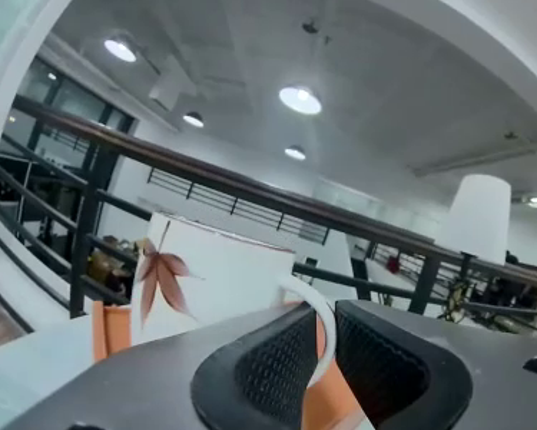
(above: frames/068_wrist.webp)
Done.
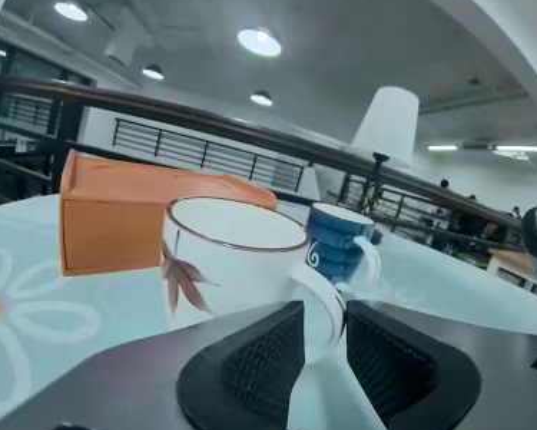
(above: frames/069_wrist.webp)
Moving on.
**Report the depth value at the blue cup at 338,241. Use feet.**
0.7 feet from the camera.

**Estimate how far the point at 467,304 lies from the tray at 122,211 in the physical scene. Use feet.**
Estimated: 1.5 feet.

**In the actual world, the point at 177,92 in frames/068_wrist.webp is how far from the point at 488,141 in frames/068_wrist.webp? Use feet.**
I get 19.4 feet.

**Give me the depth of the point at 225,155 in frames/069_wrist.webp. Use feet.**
19.6 feet or so.

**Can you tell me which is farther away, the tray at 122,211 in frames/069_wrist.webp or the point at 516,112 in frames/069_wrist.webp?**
The point at 516,112 in frames/069_wrist.webp is the farther one.

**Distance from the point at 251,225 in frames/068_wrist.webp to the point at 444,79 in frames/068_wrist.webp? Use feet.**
~17.9 feet

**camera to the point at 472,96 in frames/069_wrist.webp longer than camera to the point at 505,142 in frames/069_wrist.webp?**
no

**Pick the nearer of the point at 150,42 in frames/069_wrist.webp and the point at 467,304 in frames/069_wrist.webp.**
Should be the point at 467,304 in frames/069_wrist.webp.

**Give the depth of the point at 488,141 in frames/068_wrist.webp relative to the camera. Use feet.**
Approximately 8.1 feet.

